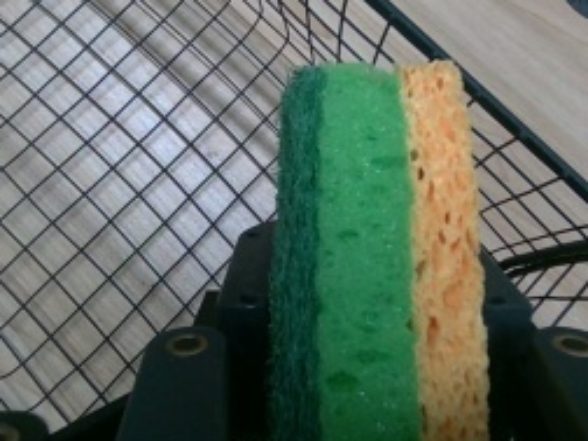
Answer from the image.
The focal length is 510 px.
From the viewpoint of this photo, the spot at 185,320 is 7 inches away.
Checking the spot at 234,311 against the spot at 159,250, the one with less depth is the spot at 234,311.
Between the spot at 540,355 and the spot at 101,80, the one more in the foreground is the spot at 540,355.
As the crow flies, the spot at 101,80 to the spot at 185,320 is 4 inches.
The estimated distance from the spot at 540,355 to the spot at 29,183 is 7 inches.
